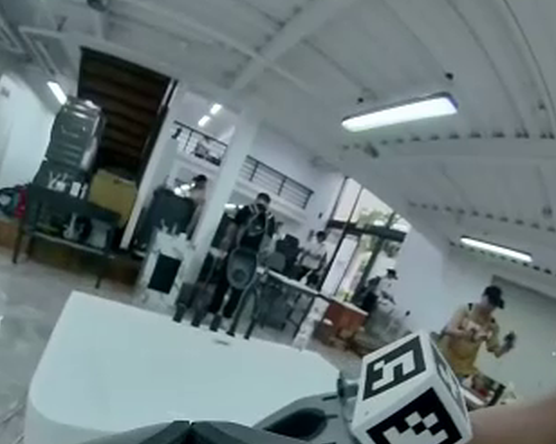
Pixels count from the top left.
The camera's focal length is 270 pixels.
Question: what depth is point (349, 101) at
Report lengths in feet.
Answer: 10.6ft

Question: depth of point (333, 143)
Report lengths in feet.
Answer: 14.4ft

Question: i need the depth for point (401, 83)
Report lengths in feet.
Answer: 8.5ft

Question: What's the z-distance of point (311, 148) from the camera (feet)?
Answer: 14.0ft

